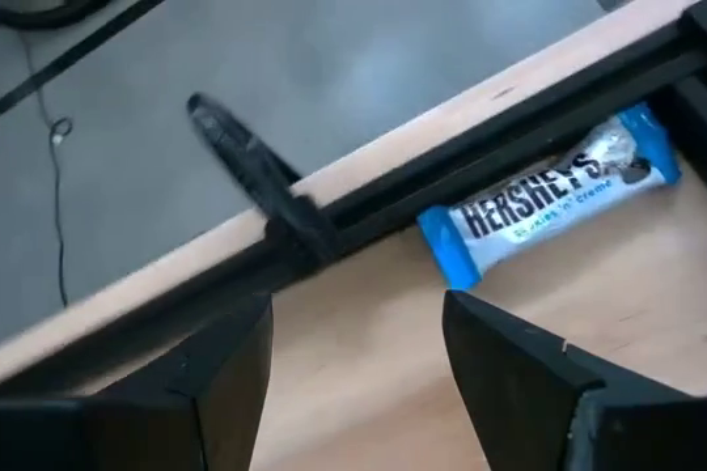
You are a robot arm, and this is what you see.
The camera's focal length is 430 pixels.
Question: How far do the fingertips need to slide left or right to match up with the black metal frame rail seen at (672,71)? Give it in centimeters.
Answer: Right: 10.9 cm

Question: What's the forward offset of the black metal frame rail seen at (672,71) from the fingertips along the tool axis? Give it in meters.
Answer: About 0.060 m

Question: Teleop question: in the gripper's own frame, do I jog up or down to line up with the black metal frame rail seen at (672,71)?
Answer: Up

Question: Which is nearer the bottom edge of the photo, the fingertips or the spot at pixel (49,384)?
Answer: The spot at pixel (49,384)

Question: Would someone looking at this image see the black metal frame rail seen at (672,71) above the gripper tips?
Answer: Yes

